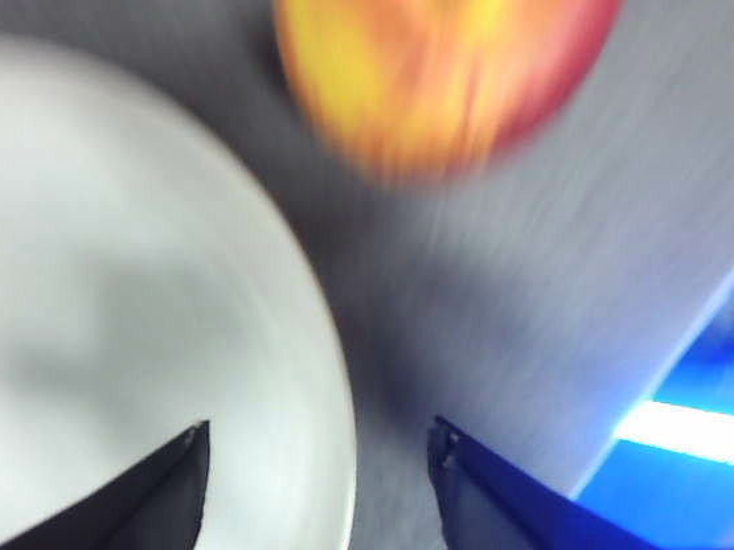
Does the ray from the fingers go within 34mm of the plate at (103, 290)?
No
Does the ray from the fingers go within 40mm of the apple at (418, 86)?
No
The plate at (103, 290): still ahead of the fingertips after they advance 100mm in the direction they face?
No
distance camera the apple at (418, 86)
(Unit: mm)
116mm
